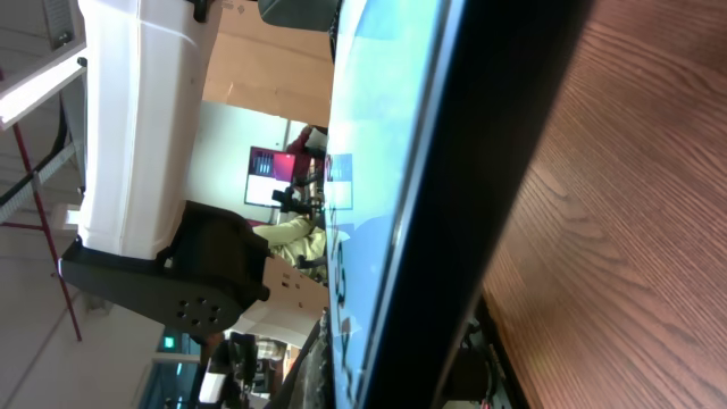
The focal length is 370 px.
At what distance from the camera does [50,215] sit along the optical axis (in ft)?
12.922

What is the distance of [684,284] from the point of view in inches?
11.52

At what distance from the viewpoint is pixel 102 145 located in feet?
0.713

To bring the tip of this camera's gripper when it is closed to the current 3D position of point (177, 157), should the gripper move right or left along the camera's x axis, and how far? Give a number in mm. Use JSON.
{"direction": "left", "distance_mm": 118}

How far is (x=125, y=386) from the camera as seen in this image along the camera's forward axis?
13.749 feet

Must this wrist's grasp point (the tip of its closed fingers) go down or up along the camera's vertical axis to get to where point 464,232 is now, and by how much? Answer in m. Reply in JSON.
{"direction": "up", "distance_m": 0.032}

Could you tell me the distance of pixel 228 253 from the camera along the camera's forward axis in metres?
0.305

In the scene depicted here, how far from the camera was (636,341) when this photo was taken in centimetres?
32.1

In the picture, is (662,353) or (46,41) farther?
(46,41)

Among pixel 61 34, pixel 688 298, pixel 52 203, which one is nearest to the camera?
pixel 688 298

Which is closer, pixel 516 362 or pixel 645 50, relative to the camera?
pixel 645 50

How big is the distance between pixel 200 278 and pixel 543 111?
0.287 metres

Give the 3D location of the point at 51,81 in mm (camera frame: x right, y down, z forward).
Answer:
(-2558, -1009, 3027)

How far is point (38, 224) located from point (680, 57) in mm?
5185

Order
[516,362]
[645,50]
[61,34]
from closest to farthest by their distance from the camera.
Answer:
[645,50] → [516,362] → [61,34]

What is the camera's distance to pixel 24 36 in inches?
131.62

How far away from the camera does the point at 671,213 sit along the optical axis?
31.1cm

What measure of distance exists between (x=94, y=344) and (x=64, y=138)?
241.8 cm

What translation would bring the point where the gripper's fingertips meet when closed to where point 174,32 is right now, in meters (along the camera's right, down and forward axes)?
(-0.093, -0.120, 0.088)

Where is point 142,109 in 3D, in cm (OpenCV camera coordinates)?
(-12.4, -5.3, 20.8)

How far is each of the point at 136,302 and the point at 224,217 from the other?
94mm

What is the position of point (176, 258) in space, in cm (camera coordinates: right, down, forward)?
(-14.3, 4.3, 28.5)

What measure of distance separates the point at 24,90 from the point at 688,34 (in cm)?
388.6

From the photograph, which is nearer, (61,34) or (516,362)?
(516,362)

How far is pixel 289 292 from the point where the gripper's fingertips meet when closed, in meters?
0.258

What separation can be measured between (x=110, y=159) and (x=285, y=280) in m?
0.177

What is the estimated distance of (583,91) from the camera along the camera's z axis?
427 millimetres
